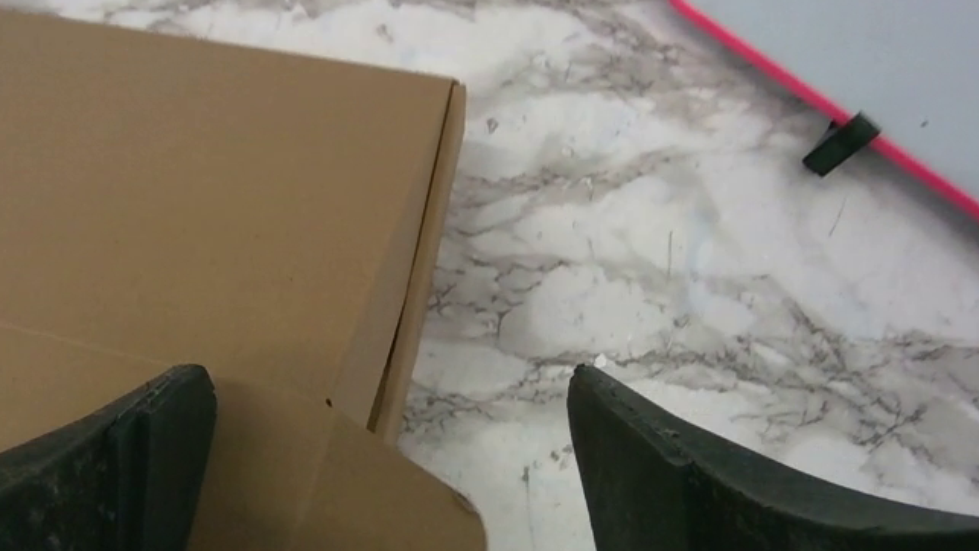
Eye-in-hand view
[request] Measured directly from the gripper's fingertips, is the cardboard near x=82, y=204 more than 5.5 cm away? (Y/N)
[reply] Y.
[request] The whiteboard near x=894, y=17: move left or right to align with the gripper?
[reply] left
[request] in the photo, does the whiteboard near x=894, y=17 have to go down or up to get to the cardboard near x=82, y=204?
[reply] down
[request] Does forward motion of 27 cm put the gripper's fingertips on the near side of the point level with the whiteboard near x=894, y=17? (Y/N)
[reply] N.
